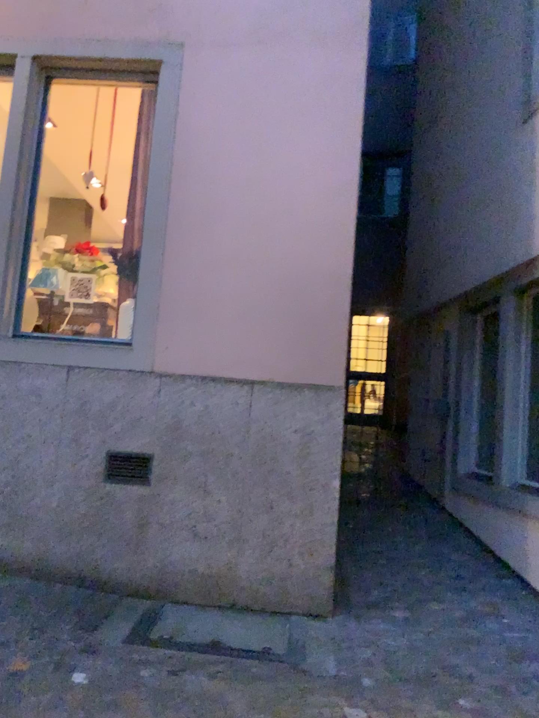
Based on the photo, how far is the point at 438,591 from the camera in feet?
13.1

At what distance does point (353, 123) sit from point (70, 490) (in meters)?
3.11

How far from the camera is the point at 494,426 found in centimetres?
477

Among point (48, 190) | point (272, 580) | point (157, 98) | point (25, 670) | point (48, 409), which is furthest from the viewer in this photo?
point (48, 190)

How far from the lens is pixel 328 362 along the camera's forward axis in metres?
3.88

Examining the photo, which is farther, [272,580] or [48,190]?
[48,190]

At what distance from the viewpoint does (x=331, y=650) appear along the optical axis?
10.3 feet

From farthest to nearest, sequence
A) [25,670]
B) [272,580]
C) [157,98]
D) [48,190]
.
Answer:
[48,190] → [157,98] → [272,580] → [25,670]

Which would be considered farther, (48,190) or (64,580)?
(48,190)

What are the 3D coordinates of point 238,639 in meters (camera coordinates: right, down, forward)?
(-0.16, 1.55, 3.19)

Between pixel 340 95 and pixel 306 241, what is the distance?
1071 mm

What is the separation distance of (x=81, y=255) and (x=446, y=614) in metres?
3.42

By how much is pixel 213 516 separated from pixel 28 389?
58.4 inches

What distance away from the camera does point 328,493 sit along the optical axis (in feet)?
12.3

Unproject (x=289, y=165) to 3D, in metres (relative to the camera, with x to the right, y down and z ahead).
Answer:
(0.14, -1.27, 4.05)

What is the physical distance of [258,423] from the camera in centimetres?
383

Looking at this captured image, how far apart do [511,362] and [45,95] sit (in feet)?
13.4

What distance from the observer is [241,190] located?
405 cm

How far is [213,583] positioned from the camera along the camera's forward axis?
12.1 feet

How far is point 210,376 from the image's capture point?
390cm

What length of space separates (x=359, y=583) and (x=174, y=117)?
348cm

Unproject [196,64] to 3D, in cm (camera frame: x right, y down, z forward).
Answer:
(-51, -202, 418)
